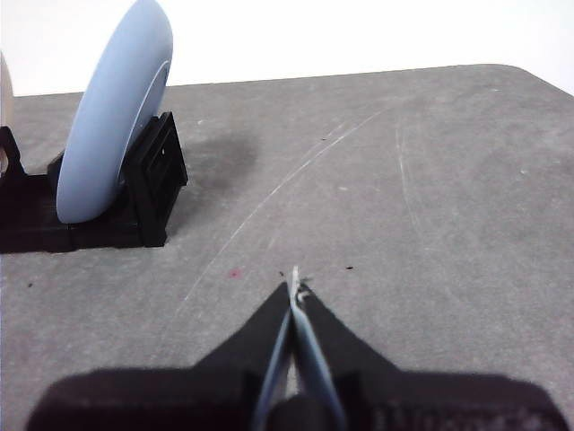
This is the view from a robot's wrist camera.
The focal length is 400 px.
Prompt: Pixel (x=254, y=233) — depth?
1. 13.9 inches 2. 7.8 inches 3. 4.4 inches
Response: 1.

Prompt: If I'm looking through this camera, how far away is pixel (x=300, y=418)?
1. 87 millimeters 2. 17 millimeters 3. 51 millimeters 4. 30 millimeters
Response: 1.

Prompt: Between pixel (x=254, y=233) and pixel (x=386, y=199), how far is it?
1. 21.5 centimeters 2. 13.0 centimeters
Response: 2.

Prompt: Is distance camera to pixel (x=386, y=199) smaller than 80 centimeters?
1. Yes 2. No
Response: 1.

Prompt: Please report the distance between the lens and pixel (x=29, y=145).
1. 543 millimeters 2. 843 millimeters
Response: 1.

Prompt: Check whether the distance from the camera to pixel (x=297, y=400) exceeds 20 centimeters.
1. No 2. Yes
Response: 1.

